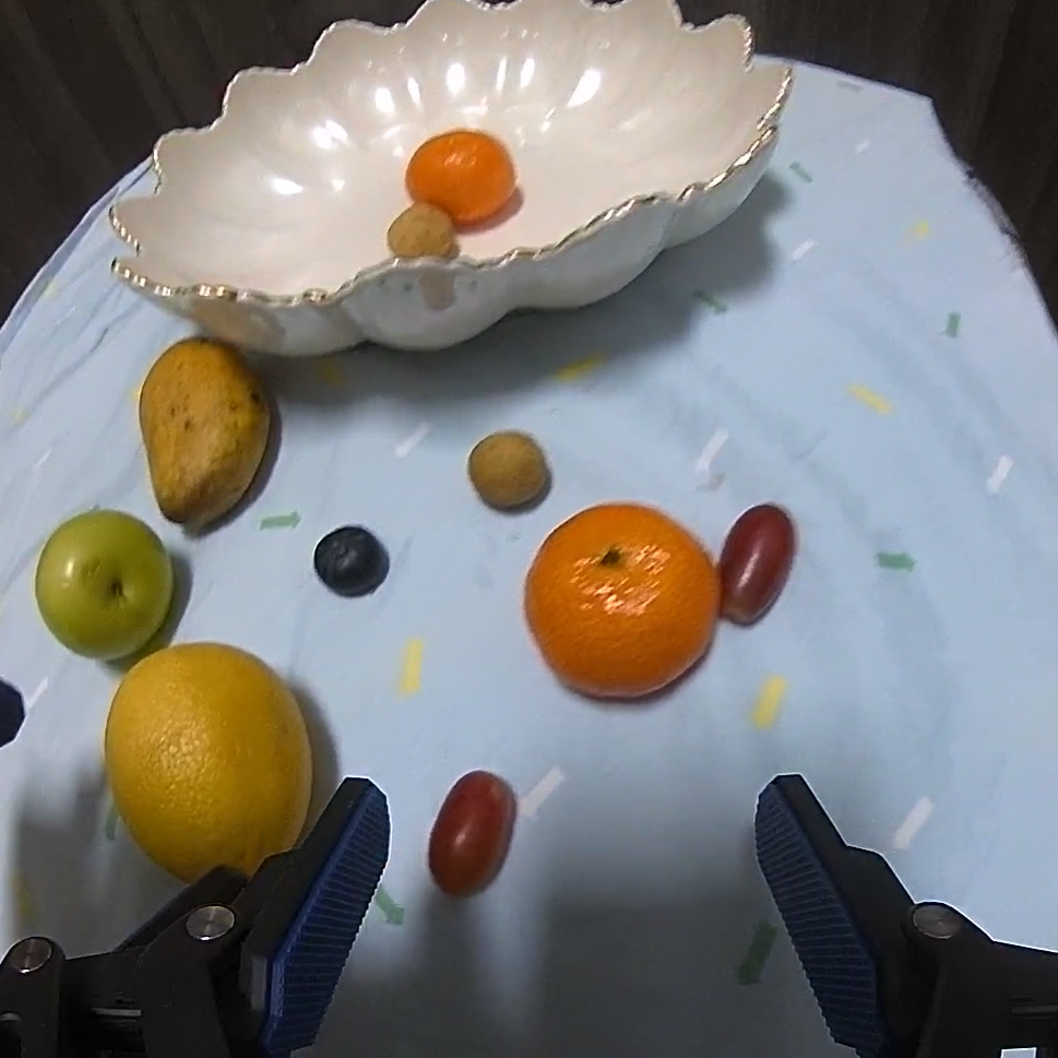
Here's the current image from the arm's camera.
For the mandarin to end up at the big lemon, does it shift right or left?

left

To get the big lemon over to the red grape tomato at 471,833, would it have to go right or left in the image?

right

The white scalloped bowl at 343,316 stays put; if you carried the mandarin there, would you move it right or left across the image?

left

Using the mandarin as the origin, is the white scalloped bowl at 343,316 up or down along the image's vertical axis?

up

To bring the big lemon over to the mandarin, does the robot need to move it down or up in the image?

up

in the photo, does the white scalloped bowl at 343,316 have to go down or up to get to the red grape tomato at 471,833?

down

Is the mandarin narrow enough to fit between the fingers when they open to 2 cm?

no

